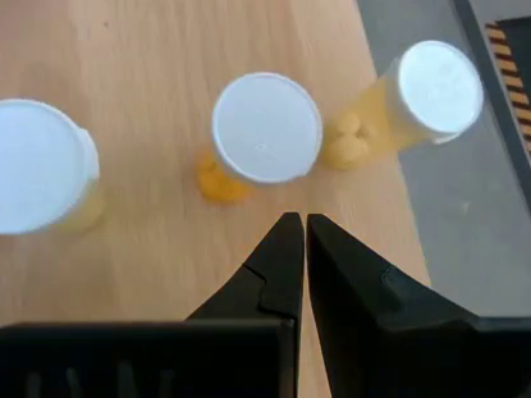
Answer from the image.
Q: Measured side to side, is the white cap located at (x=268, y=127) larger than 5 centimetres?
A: no
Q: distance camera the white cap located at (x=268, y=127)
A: 9.7 centimetres
